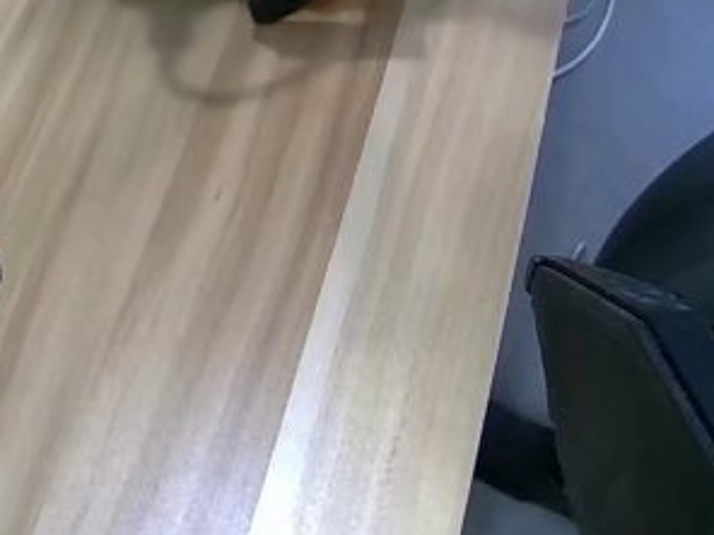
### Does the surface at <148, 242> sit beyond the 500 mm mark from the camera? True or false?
false

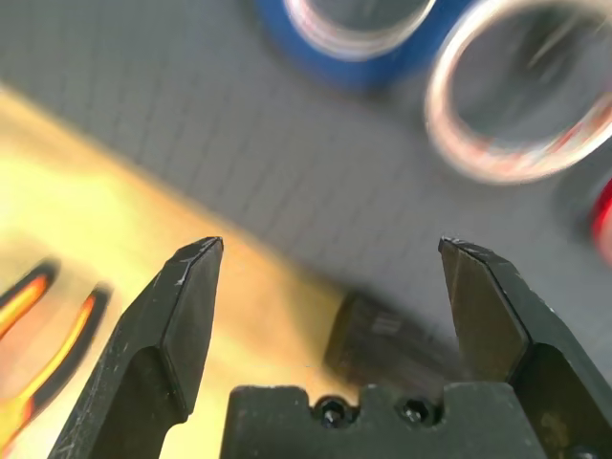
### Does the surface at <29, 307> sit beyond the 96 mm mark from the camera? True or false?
true

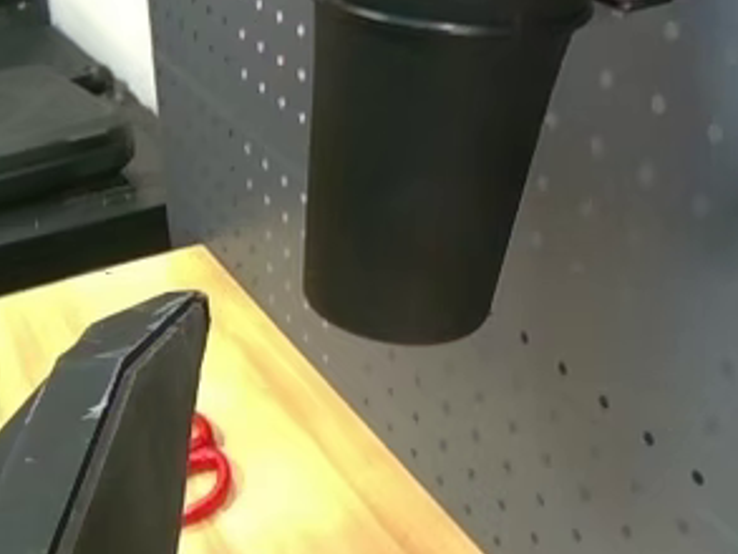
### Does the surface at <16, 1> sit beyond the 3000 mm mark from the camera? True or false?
false

